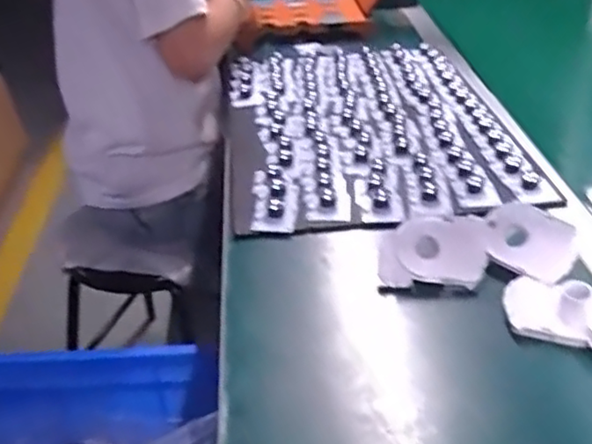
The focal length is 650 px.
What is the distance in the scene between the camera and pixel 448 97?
91.0 cm

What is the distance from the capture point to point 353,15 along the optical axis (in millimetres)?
1132

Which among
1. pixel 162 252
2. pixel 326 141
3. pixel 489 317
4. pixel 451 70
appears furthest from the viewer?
pixel 162 252

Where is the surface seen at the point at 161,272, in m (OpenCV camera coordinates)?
(-0.225, 0.085, 1.098)

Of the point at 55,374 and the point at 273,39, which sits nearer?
the point at 55,374

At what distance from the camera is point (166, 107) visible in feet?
3.38

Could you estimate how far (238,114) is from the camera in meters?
0.92

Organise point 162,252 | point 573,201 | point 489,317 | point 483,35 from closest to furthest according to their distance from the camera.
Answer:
point 489,317 → point 573,201 → point 162,252 → point 483,35

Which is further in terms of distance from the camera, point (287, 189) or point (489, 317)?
point (287, 189)

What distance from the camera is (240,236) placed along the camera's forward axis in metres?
0.68

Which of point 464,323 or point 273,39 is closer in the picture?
point 464,323

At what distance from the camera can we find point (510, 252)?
2.044ft

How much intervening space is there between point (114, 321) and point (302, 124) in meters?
0.85

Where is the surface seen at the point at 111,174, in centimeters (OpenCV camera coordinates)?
(-28.7, -7.4, 101.5)

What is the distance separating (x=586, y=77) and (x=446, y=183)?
936mm

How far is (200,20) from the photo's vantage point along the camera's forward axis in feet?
2.90

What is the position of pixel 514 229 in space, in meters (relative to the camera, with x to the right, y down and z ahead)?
(0.212, 0.007, 0.632)

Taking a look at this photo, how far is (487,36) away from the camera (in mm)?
1471

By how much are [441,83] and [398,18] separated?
0.27 m

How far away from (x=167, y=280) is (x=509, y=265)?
0.65 meters

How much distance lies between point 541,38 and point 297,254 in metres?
1.09

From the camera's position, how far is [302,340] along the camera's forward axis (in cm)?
55.4

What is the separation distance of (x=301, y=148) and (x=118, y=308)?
0.85 metres
